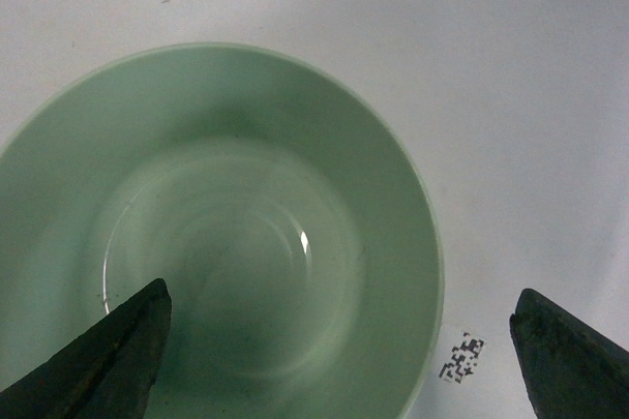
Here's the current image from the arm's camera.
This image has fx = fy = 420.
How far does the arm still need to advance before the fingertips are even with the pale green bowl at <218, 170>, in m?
Approximately 0.063 meters.
